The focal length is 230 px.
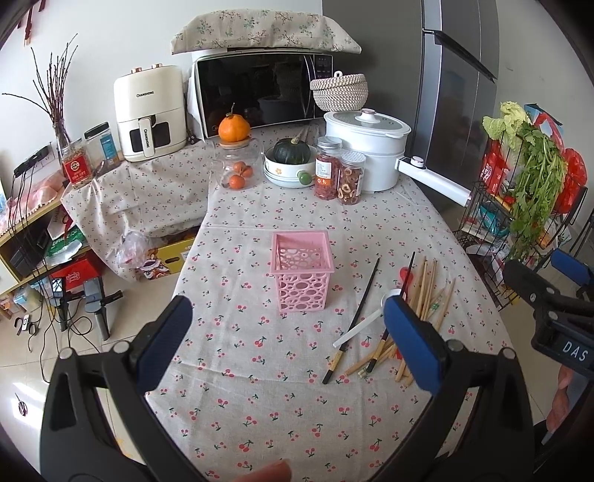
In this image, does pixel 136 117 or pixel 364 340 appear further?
pixel 136 117

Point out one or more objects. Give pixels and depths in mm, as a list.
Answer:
- table [259, 370]: 260 mm
- pink basket [300, 272]: 266 mm

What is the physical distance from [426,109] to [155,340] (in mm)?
818

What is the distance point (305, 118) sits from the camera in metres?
0.71

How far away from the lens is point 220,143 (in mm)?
540

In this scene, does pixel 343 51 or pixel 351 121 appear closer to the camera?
pixel 351 121

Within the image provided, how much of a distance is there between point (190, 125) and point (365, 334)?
75.2 centimetres

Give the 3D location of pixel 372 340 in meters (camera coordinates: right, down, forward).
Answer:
(0.123, 0.154, 0.284)

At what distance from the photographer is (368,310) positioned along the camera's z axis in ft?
1.07

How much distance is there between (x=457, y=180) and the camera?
2.931ft

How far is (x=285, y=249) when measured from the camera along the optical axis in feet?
1.10

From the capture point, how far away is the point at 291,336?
0.30 m

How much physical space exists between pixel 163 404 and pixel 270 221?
1.330 feet

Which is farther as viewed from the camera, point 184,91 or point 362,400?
point 184,91

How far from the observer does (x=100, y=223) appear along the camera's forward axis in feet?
1.88

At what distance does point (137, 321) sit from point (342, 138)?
836 millimetres

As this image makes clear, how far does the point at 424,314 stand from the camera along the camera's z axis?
29.6 centimetres

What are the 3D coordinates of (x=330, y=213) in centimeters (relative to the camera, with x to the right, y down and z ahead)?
(9.8, -4.5, 51.1)
